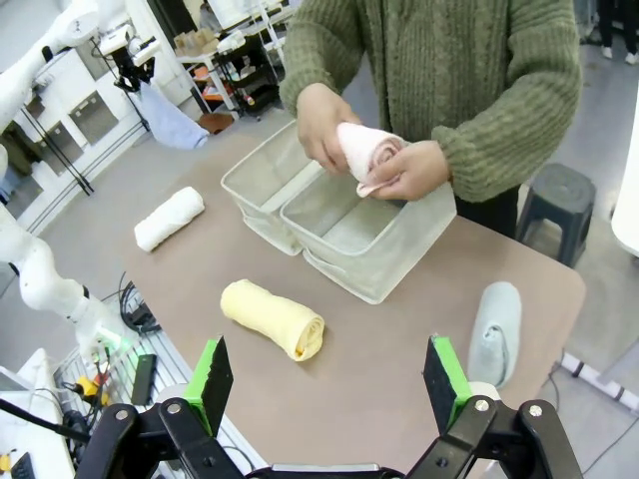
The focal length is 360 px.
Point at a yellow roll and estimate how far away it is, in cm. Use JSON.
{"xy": [294, 326], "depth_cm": 57.8}
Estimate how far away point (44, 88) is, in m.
2.884
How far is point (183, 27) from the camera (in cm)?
359.5
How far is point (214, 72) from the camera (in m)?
2.912
